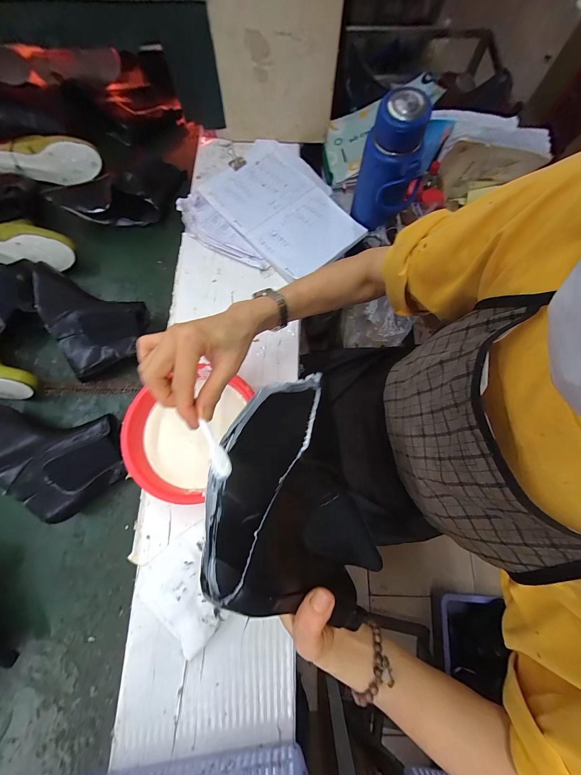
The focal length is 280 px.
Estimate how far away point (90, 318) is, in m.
0.493
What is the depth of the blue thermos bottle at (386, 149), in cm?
50.5
